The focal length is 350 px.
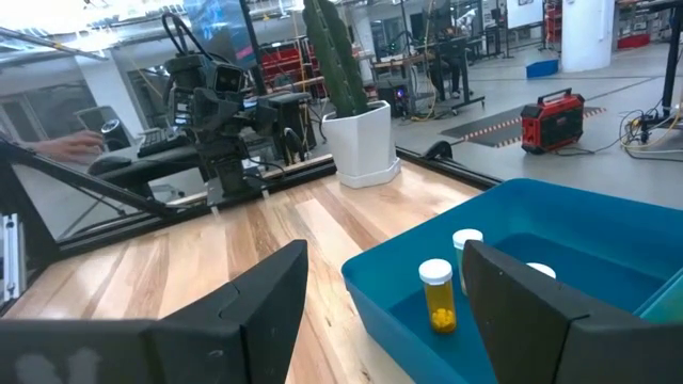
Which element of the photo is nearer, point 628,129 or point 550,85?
point 628,129

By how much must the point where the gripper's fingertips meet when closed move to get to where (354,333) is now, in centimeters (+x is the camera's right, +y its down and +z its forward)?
(-0.3, 10.9, 20.3)

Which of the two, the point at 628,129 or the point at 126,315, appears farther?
the point at 628,129

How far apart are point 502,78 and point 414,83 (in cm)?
153.3

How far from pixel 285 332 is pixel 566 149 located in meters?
2.95

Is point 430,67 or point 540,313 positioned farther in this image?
point 430,67

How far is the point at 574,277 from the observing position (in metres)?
0.33

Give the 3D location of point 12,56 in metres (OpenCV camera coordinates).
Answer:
(-2.959, -1.210, 3.028)

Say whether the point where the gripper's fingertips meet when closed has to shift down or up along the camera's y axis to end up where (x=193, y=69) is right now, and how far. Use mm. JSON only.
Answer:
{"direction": "up", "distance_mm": 222}

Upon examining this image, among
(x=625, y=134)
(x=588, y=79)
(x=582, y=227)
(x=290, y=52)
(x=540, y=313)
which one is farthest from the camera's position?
(x=588, y=79)

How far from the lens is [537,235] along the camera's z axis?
395 millimetres

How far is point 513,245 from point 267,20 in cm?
357.8

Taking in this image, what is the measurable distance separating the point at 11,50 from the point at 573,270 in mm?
4366

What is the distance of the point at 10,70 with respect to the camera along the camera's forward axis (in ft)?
10.00

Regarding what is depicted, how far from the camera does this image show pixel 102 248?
651mm

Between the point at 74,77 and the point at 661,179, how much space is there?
15.266 ft

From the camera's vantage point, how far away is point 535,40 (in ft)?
15.21

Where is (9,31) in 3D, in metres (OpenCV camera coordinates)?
(-2.945, -1.407, 2.991)

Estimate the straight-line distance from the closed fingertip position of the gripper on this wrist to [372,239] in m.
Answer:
0.35

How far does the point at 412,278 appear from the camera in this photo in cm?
36.1

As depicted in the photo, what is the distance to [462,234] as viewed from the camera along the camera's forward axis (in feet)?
1.08

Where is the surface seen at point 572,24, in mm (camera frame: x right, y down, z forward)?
(2571, -1927, 3893)

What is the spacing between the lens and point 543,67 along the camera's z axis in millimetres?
4256

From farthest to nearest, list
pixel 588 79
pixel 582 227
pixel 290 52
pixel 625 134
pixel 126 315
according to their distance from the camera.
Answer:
1. pixel 588 79
2. pixel 290 52
3. pixel 625 134
4. pixel 126 315
5. pixel 582 227

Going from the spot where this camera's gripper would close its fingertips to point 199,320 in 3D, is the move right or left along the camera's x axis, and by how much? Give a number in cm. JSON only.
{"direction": "left", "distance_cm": 3.6}

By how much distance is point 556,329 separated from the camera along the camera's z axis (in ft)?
0.21

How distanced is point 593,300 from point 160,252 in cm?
62.3
